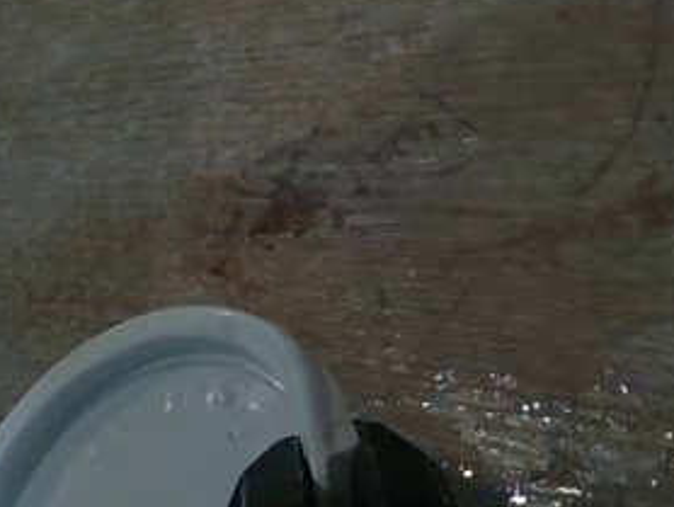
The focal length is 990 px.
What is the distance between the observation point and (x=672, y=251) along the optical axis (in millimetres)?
148

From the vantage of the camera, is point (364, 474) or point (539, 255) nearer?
point (364, 474)

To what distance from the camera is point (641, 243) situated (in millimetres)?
151

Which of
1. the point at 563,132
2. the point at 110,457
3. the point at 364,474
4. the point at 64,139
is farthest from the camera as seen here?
the point at 64,139

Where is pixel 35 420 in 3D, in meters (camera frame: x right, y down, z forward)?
(-0.042, 0.023, 0.133)

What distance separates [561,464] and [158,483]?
5.7cm

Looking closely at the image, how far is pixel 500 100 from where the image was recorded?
0.579ft

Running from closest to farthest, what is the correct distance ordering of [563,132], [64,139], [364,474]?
1. [364,474]
2. [563,132]
3. [64,139]

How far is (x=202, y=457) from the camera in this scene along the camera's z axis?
123 mm

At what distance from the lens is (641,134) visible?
0.160 m

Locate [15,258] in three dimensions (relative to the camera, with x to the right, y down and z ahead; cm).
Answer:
(-7.5, 0.1, 22.3)

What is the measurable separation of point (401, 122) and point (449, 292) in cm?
3.9

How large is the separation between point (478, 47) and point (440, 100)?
12 millimetres

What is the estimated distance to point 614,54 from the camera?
170mm

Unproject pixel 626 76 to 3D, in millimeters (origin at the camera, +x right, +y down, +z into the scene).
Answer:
(48, -29, 166)

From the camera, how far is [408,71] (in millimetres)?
190

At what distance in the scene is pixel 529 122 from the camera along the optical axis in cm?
17.1

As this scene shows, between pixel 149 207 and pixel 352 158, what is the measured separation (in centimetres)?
4.9

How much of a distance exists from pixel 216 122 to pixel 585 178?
3.29 inches

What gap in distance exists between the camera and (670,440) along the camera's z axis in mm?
135

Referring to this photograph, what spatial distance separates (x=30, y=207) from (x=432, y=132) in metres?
0.103

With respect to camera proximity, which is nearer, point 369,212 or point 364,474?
point 364,474

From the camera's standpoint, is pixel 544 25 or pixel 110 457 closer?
pixel 110 457
